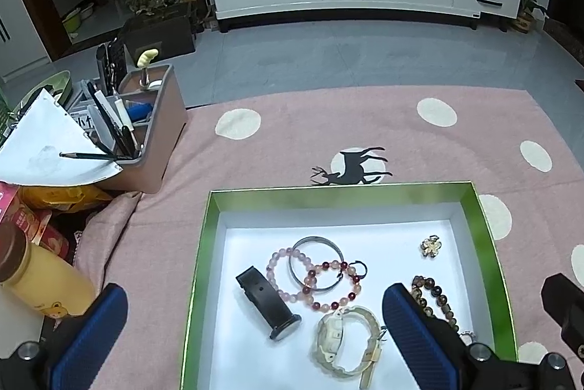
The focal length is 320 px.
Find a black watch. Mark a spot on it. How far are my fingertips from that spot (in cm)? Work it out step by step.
Where the fingertips would meet: at (253, 277), depth ~ 13.1 cm
Black watch: at (267, 304), depth ~ 25.8 cm
Forward = object depth - fingertip depth = 25.8 - 13.1 = 12.7 cm
Right of the fingertips ~ 1.2 cm
Down from the fingertips ~ 5.8 cm
Total distance = sqrt(forward**2 + right**2 + down**2) = sqrt(12.7**2 + 1.2**2 + 5.8**2) = 14.0 cm
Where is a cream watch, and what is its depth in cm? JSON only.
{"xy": [349, 345], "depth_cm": 26.7}
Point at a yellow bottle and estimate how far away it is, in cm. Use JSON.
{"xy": [39, 276], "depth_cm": 25.4}
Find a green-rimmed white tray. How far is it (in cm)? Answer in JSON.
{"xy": [203, 260], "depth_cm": 27.9}
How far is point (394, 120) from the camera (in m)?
0.439
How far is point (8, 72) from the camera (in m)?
2.006
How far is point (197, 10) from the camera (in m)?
1.641
